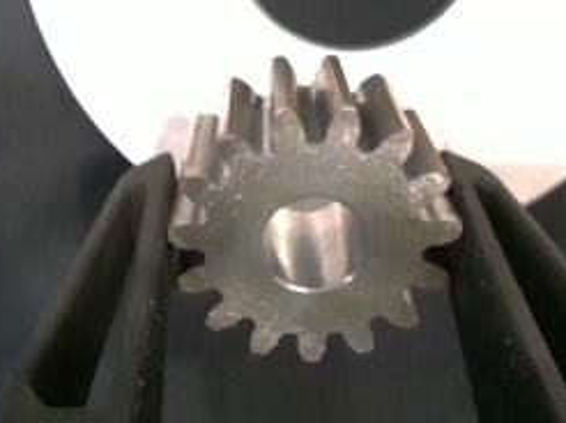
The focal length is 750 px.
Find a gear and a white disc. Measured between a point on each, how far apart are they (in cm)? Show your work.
Gear: at (311, 212), depth ~ 11.5 cm
White disc: at (537, 65), depth ~ 14.9 cm
Gap in the image plane ~ 5.7 cm
Depth gap = 14.9 - 11.5 = 3.4 cm
Straight-line distance = sqrt(gap in the image plane**2 + depth gap**2) = sqrt(5.7**2 + 3.4**2) = 6.6 cm
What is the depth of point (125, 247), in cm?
10.4
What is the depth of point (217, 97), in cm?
16.0
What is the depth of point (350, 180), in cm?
10.3
